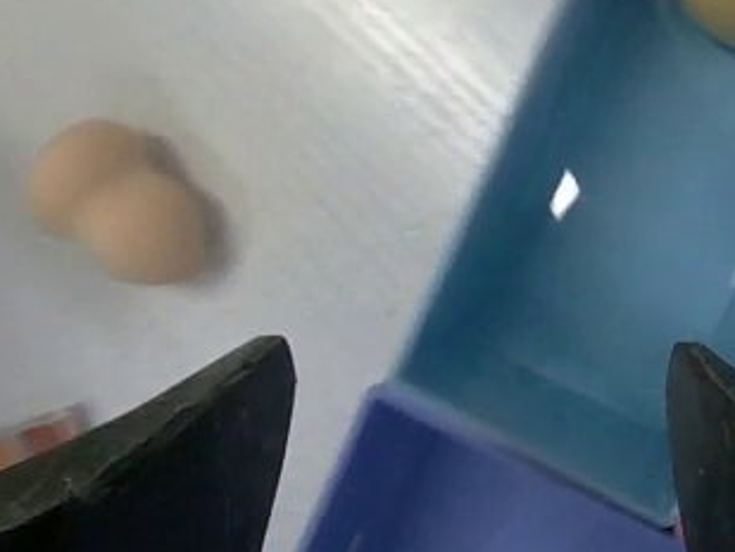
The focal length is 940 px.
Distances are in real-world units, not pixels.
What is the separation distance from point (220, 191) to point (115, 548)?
224mm

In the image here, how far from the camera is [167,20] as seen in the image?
30.7 cm

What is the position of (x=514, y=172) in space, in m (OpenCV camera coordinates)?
(0.037, -0.026, 0.234)

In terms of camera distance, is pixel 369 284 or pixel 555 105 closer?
pixel 555 105

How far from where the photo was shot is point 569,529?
281 millimetres

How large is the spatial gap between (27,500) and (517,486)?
0.702 ft

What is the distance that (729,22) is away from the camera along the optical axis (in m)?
0.23

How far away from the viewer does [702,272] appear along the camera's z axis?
26.0 cm

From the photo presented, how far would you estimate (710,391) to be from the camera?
115 mm

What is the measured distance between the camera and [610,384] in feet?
0.89

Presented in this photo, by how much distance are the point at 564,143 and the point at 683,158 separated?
35 millimetres

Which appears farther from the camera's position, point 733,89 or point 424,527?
point 424,527

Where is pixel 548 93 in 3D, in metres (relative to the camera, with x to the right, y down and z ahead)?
(0.045, -0.045, 0.228)

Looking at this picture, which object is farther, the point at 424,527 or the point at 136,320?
the point at 136,320

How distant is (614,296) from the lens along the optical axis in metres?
0.27

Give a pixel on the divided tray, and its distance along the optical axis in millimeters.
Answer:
(479, 369), 257 millimeters

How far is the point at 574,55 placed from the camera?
0.23 meters

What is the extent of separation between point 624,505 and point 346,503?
7.8cm
